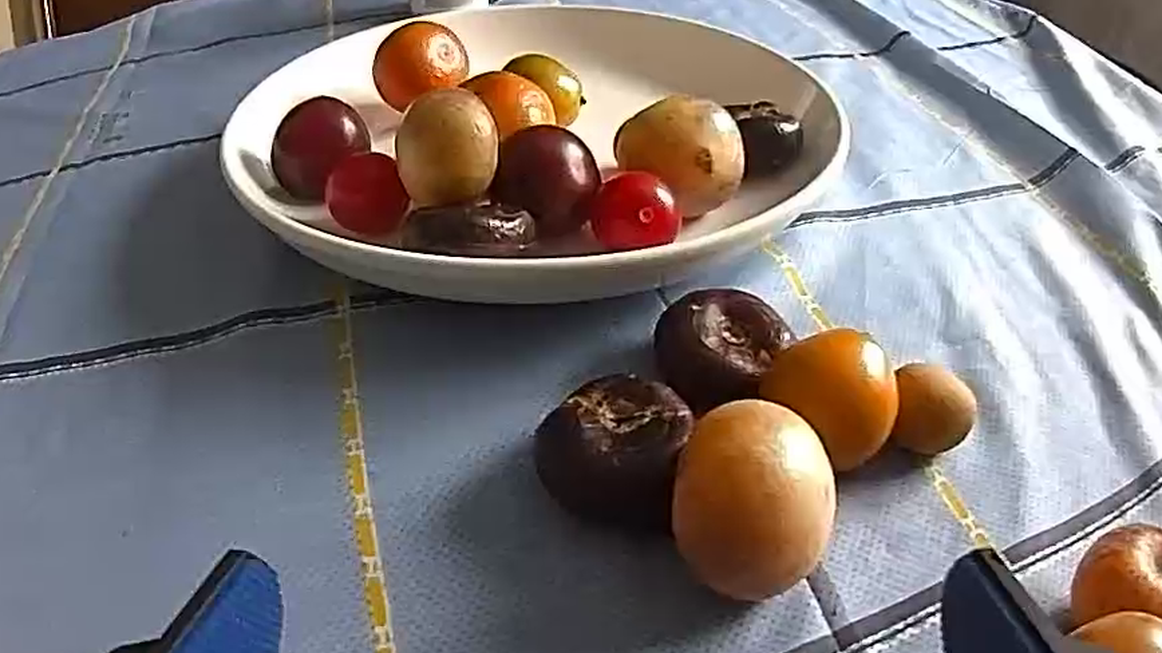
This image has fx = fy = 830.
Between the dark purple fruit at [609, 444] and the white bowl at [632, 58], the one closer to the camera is the dark purple fruit.
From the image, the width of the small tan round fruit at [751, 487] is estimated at 37 millimetres.
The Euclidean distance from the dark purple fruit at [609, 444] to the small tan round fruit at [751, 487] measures 42 millimetres.
